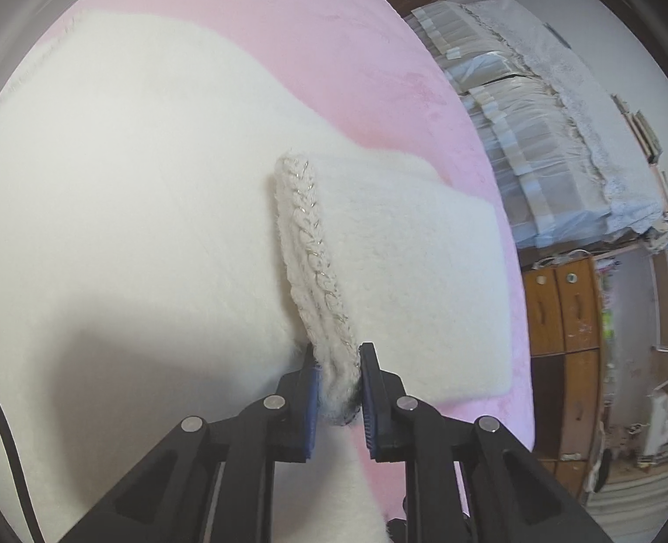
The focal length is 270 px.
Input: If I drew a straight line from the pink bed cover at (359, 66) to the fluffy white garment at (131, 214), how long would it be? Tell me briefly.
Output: Roughly 0.312 m in a straight line.
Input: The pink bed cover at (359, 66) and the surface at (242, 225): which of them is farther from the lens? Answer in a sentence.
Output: It would be the pink bed cover at (359, 66).
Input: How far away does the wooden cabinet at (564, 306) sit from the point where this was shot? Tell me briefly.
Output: Roughly 0.722 m from the viewpoint.
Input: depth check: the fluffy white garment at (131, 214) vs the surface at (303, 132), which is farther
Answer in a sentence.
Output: The surface at (303, 132) is farther.
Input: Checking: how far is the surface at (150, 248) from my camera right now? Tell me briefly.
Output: Roughly 0.096 m.
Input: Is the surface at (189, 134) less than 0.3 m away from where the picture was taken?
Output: yep
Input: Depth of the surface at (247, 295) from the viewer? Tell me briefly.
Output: 0.118 m from the camera.
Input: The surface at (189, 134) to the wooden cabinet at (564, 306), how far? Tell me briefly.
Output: Around 1.130 m.
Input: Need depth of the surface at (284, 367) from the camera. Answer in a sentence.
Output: I'd estimate 0.121 m.
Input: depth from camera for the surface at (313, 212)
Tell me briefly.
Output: Close to 0.125 m.
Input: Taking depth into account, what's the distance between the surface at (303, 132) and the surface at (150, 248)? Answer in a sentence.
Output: It comes to 0.124 m.
